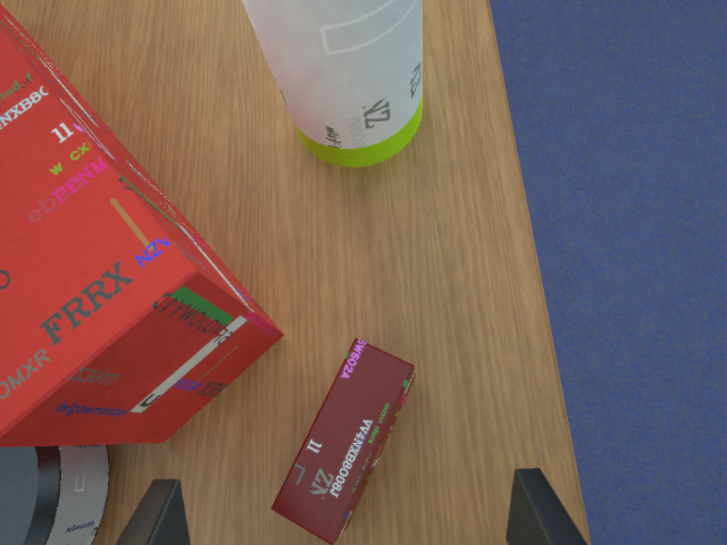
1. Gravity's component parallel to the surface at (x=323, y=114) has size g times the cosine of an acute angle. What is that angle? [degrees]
approx. 0°
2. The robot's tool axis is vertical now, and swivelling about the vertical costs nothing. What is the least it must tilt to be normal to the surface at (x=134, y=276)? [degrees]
approx. 0°
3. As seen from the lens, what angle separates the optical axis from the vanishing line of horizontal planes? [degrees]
approx. 70°
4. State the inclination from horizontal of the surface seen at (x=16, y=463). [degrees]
approx. 0°
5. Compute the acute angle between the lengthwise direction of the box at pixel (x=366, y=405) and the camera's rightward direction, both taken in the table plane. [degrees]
approx. 64°
